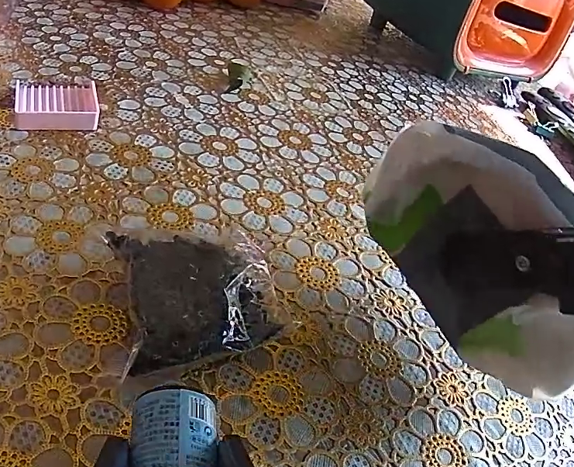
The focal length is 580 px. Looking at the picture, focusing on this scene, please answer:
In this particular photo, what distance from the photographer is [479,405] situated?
225 mm

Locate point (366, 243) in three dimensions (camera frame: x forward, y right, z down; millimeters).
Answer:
(278, 38, 4)

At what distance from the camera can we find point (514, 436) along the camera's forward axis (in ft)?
0.720

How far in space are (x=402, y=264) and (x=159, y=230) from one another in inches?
3.99

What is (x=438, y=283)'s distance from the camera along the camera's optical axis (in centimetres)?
19.1

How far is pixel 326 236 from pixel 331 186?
0.141ft

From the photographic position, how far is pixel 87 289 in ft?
0.666

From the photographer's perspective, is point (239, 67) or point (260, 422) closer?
point (260, 422)

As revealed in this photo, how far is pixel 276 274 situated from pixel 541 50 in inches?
17.67

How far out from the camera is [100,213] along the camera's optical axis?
0.768ft

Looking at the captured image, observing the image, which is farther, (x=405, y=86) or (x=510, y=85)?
(x=510, y=85)

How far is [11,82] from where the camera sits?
0.953ft

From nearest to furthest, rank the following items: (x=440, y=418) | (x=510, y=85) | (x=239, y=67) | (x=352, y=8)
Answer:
(x=440, y=418) → (x=239, y=67) → (x=510, y=85) → (x=352, y=8)

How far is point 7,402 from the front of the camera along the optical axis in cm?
15.9

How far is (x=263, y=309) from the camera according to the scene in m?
0.199

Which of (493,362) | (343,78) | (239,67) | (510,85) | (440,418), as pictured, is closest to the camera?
(493,362)

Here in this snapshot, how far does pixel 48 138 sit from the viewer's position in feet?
0.861

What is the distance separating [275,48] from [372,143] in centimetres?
12.2

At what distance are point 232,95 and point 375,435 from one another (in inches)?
8.80

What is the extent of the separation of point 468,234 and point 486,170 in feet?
0.071

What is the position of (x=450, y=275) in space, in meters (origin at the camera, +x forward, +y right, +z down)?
(0.186, 0.054, 0.012)

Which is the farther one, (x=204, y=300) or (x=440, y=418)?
(x=440, y=418)

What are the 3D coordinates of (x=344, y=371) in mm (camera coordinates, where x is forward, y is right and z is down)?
(215, 22, 51)
